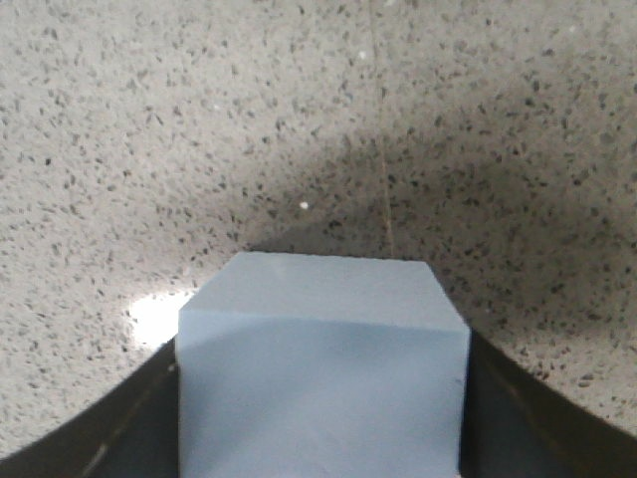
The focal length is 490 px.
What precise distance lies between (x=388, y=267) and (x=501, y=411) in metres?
0.068

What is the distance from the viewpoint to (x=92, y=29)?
0.507 feet

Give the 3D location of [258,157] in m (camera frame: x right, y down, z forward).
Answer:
(-0.018, -0.022, 0.156)

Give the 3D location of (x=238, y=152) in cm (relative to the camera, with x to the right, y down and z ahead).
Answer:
(-2.5, -2.4, 15.6)

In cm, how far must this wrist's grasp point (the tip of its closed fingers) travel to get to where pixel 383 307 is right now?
2.1

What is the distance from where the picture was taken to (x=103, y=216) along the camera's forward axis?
163mm

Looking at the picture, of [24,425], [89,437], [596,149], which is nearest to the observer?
[89,437]

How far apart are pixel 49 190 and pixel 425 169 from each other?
12.3 centimetres

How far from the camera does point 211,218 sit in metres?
0.160

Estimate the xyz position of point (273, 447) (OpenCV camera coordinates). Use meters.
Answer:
(-0.009, 0.045, 0.102)

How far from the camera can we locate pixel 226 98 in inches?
6.06

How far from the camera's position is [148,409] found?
82 mm

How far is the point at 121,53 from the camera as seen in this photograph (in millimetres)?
155

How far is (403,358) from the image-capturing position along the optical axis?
97 mm

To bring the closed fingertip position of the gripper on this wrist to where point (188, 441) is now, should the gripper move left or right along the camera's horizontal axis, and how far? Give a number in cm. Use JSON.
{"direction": "left", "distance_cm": 2.9}

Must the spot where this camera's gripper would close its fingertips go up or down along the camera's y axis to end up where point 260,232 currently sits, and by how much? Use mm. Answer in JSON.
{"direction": "up", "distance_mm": 30}

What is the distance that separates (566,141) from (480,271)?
0.151 feet

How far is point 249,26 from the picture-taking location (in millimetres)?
150

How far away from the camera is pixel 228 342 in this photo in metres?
0.100

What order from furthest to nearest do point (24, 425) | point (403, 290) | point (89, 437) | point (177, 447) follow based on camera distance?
point (24, 425)
point (403, 290)
point (177, 447)
point (89, 437)

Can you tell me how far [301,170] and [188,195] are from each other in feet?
0.124

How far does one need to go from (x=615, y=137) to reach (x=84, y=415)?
6.01 inches

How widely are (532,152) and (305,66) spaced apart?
0.242 feet

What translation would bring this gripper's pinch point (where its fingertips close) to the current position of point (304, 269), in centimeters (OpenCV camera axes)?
(-0.6, -2.0, 2.3)

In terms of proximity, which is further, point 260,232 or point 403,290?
point 260,232

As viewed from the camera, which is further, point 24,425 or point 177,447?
point 24,425
